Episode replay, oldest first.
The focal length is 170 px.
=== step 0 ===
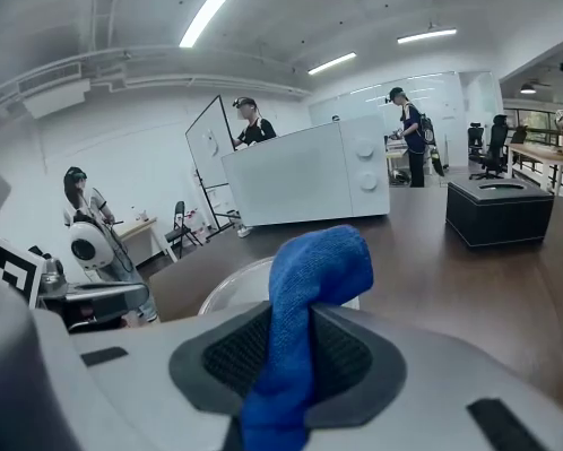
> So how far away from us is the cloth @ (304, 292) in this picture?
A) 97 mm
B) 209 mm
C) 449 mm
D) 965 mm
A
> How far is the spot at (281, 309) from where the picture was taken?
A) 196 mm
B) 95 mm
B
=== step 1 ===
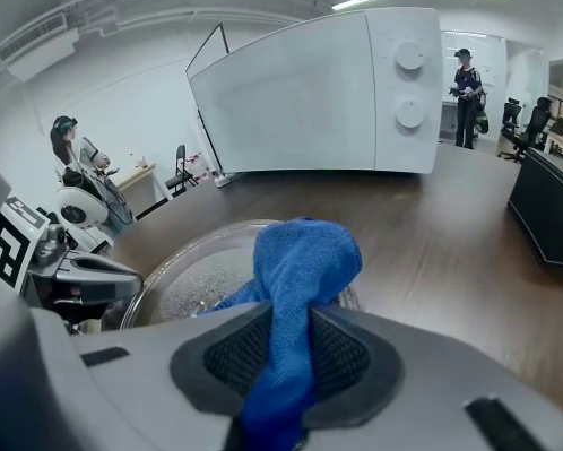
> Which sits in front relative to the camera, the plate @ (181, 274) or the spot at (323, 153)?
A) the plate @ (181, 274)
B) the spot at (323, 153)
A
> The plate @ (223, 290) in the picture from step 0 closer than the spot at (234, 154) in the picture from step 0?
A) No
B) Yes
B
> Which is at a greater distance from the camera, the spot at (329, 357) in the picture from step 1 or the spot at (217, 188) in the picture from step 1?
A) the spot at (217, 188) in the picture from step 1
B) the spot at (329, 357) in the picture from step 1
A
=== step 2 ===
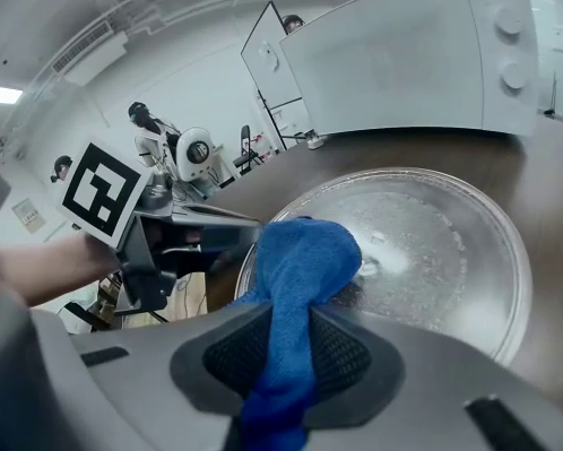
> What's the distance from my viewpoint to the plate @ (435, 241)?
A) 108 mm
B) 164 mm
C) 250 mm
A
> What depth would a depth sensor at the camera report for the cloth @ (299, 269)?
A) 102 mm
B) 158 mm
A
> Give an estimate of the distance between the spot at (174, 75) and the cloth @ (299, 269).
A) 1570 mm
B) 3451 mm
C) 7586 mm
B
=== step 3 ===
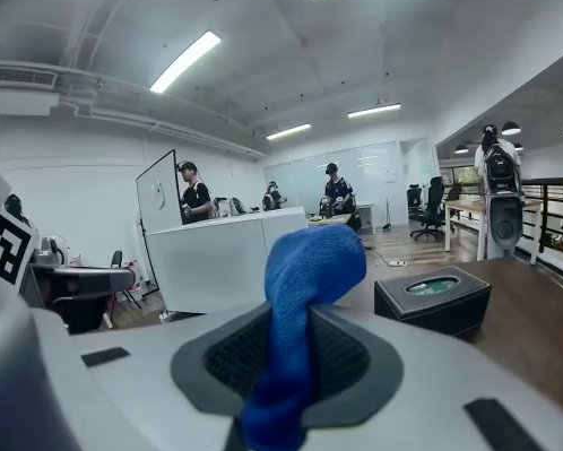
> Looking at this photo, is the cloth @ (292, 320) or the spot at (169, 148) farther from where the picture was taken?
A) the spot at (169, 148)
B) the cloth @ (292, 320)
A
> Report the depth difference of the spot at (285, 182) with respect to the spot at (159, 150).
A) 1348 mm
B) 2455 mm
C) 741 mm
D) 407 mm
B
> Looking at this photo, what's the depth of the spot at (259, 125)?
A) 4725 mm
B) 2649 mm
A
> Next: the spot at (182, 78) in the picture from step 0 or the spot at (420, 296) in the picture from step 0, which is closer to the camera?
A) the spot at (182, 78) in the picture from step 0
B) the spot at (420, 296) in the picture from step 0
B
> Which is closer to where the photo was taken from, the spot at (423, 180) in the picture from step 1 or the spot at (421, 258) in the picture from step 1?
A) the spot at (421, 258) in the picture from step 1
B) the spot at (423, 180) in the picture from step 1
A
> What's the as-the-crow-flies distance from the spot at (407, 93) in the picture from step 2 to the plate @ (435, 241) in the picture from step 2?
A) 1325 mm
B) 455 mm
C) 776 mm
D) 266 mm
D
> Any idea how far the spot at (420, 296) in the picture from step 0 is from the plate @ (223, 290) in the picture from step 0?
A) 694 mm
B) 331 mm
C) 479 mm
B
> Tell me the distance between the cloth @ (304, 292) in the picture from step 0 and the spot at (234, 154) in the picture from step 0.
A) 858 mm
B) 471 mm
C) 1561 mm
B
